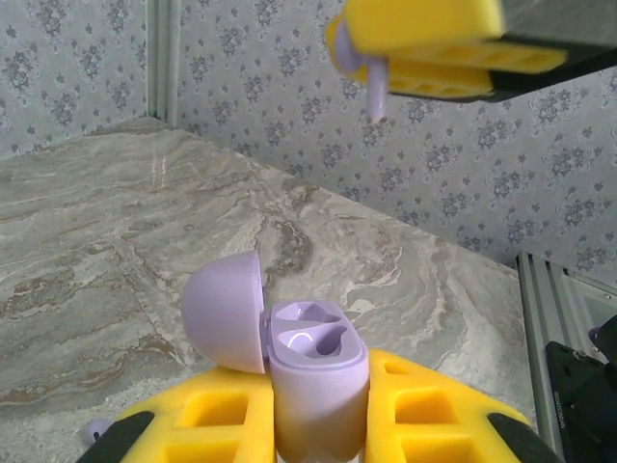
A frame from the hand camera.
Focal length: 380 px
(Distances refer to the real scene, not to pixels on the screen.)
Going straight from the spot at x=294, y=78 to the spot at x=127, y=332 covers 50.3 centimetres.
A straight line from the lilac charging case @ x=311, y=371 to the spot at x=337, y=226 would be 50.4 centimetres long.
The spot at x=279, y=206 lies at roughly 57.2 centimetres from the camera.
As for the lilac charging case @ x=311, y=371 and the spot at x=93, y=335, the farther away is the spot at x=93, y=335.
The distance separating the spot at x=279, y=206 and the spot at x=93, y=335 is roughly 31.0 centimetres.
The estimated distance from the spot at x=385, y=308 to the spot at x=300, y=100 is 41.1 centimetres.
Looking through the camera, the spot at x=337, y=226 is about 56.9 centimetres away.
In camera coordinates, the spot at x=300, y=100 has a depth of 67.8 centimetres.
